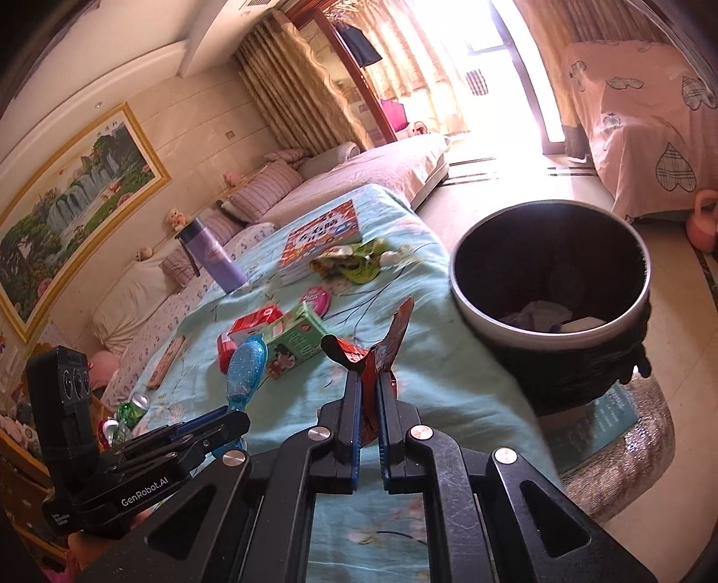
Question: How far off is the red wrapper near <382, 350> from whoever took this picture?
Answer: roughly 0.122 metres

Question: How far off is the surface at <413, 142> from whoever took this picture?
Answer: roughly 1.619 metres

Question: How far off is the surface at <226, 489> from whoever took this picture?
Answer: roughly 0.052 metres

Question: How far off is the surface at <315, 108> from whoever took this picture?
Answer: roughly 2.045 metres

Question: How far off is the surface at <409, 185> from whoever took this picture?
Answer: roughly 1.396 metres

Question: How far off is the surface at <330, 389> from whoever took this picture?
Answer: roughly 0.249 metres

